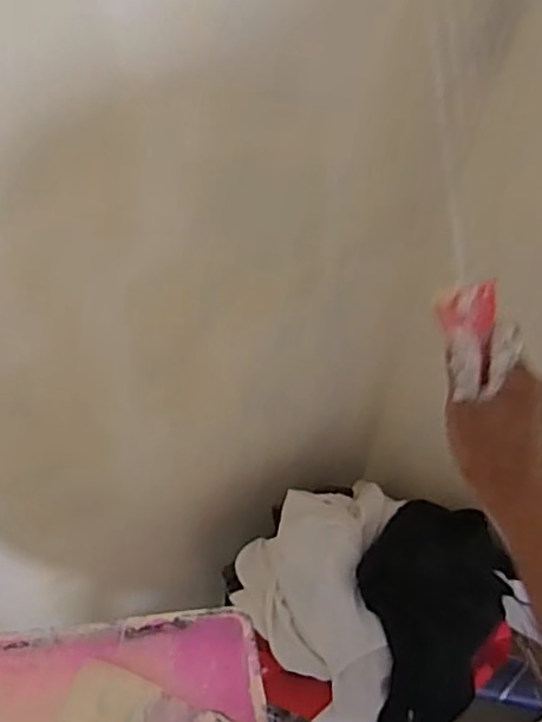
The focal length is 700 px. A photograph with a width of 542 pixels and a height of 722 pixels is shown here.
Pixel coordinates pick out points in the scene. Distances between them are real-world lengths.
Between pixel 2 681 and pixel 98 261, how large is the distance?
44.5cm

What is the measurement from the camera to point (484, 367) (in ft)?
1.619

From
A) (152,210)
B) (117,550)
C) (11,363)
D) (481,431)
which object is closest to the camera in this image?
(481,431)

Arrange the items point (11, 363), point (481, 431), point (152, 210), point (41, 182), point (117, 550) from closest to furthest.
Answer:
point (481, 431), point (41, 182), point (152, 210), point (11, 363), point (117, 550)

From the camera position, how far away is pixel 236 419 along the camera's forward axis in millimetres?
1118

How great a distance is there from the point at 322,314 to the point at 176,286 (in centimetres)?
22.5

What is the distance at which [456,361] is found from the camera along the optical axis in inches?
19.36

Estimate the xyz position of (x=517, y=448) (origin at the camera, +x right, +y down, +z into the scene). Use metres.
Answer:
(0.157, 0.059, 0.464)

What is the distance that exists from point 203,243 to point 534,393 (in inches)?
17.77

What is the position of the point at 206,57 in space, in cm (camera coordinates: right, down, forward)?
(-5.9, -25.7, 64.5)

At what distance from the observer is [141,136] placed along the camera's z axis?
67.0cm

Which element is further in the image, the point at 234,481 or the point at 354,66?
the point at 234,481

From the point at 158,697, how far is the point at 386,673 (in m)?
0.624

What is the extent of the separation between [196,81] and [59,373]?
1.300 ft

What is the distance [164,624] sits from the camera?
48.8 cm

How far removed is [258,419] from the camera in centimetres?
113.8

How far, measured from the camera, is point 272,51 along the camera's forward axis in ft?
2.183

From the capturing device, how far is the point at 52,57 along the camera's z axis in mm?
593

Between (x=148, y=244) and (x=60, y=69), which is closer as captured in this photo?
(x=60, y=69)

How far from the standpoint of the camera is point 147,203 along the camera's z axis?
2.406 ft

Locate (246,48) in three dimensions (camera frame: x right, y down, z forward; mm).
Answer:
(-25, -266, 655)

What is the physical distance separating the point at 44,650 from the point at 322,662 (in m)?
0.626

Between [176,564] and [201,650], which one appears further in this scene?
[176,564]
